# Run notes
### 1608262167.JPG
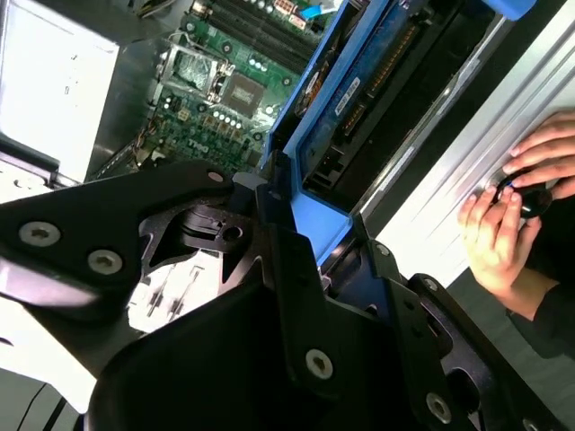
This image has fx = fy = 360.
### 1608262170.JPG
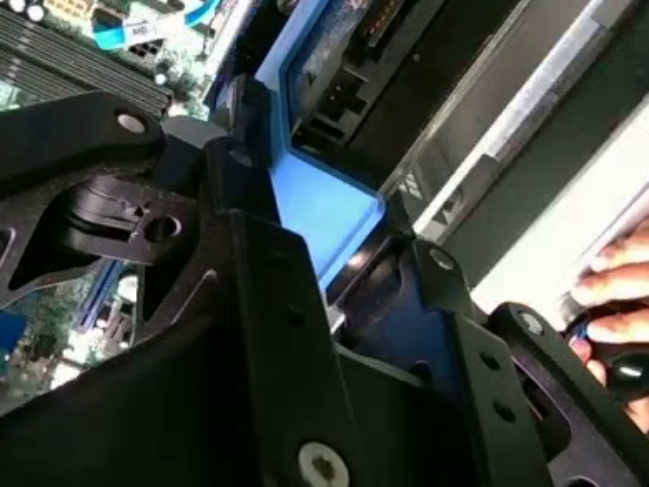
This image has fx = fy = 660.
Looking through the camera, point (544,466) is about 0.085m away.
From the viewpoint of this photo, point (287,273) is 0.090m away.
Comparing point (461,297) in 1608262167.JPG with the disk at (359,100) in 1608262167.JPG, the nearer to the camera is the disk at (359,100) in 1608262167.JPG.
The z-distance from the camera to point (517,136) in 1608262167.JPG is 0.457m.
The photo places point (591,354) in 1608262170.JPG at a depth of 0.434m.
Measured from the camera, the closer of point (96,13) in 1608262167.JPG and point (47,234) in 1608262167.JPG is point (47,234) in 1608262167.JPG.
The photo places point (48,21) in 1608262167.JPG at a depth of 0.253m.
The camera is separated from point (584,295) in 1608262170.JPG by 0.433m.
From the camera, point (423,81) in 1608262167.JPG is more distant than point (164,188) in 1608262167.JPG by 0.026m.
